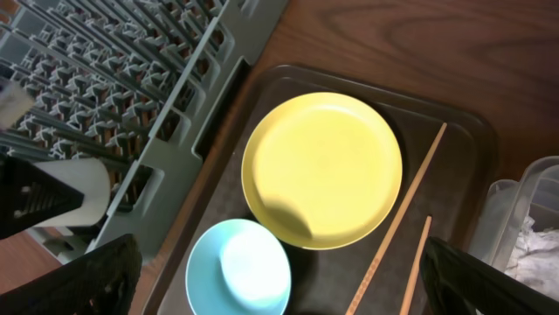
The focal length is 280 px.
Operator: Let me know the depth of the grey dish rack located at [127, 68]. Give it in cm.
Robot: 46.5 centimeters
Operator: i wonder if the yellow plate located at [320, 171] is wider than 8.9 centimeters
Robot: Yes
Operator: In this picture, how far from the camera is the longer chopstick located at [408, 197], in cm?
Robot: 30.8 centimeters
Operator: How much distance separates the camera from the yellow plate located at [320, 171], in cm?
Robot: 34.2 centimeters
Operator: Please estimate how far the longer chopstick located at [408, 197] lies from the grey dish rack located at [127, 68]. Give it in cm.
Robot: 46.1 centimeters
